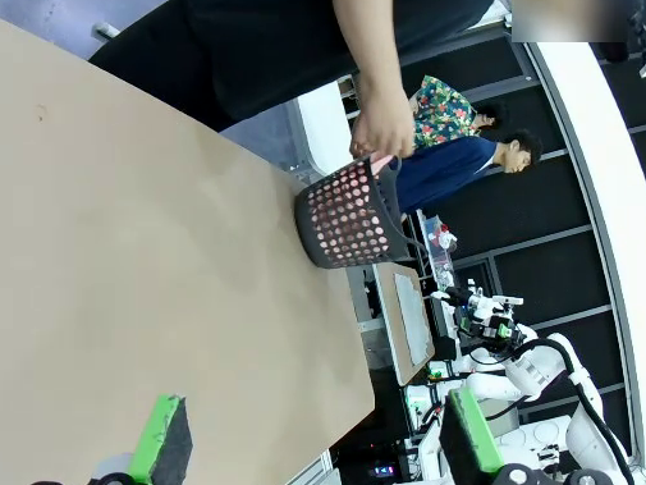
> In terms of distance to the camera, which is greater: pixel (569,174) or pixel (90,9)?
pixel (569,174)
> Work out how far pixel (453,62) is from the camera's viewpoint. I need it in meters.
4.84 m
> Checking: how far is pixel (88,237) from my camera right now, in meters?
0.44 m
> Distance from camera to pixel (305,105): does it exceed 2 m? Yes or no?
no
